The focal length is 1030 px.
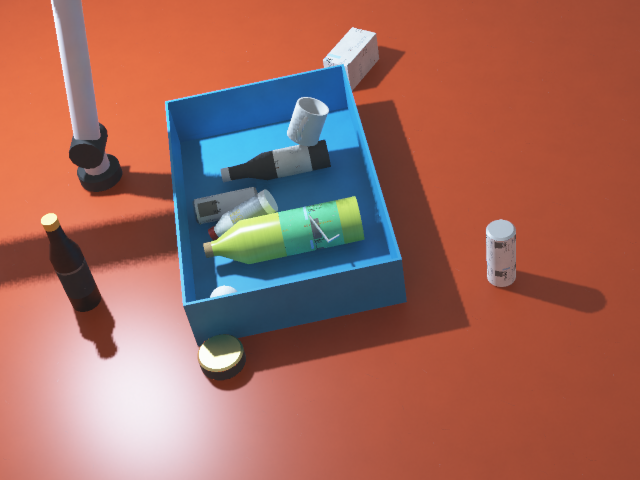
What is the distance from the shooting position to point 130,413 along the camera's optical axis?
184.8 centimetres

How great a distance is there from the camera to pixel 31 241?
2.191m

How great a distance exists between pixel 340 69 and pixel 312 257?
0.471 metres

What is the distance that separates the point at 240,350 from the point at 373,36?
0.898 m

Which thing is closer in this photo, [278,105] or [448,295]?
[448,295]

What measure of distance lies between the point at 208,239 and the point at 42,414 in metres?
0.486

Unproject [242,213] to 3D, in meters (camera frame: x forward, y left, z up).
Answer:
(2.059, 0.154, 0.053)

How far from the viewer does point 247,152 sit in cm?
228.8

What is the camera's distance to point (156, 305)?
79.42 inches

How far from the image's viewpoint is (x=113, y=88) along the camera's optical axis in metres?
2.524

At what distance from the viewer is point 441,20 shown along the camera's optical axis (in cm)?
253.2

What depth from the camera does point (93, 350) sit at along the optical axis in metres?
1.961

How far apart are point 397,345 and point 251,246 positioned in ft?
1.143

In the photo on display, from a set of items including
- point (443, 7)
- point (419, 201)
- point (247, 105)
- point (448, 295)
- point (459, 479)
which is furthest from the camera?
point (443, 7)

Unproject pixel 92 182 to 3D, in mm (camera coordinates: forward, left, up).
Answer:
(2246, 494, 125)

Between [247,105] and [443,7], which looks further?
[443,7]

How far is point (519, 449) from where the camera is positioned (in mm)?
1692
